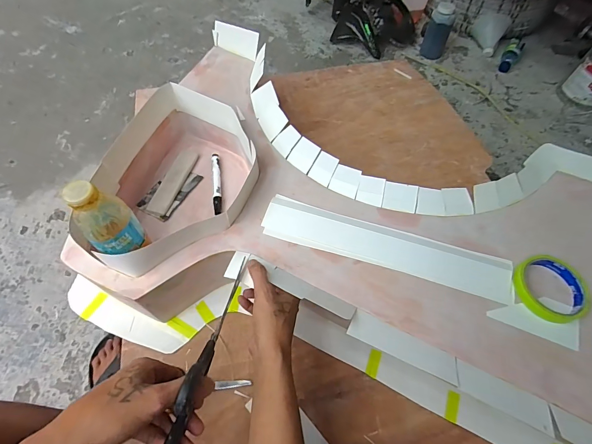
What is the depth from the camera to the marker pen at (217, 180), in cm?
63.3
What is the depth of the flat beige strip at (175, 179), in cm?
63.2
